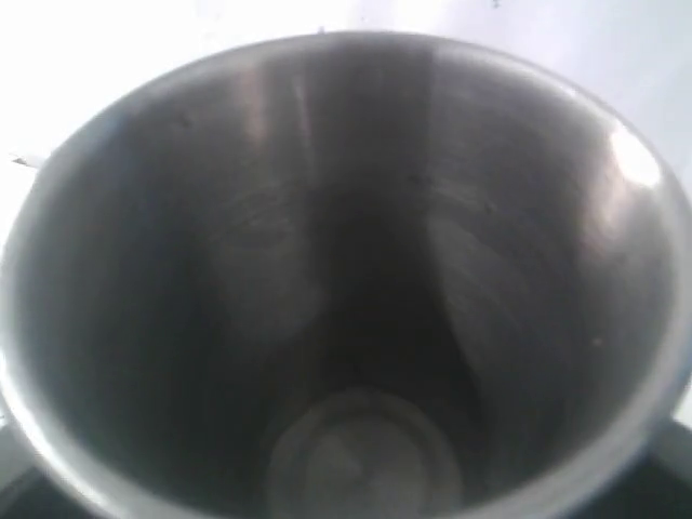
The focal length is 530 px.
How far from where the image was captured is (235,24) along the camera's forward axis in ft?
1.892

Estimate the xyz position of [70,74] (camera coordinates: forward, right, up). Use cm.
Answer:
(71.5, -36.4, 21.8)

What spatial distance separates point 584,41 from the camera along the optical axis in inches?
17.13

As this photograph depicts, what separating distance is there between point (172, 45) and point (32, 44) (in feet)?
0.789

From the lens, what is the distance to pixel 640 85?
0.434 metres

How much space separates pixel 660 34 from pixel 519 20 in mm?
105

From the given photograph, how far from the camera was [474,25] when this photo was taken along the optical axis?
0.467 m

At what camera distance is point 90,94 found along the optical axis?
721 millimetres

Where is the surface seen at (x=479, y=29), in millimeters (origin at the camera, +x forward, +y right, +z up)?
(467, 117, 181)

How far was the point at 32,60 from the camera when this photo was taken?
0.734 m

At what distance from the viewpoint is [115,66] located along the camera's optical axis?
2.203 feet

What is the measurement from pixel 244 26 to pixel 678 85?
41.2cm

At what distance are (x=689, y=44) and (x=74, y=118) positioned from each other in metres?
0.734

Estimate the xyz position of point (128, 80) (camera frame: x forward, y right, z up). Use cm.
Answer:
(67.5, -27.2, 19.8)

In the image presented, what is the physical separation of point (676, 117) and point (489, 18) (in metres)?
0.171

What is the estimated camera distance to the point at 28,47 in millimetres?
723

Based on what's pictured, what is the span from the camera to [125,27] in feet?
2.071
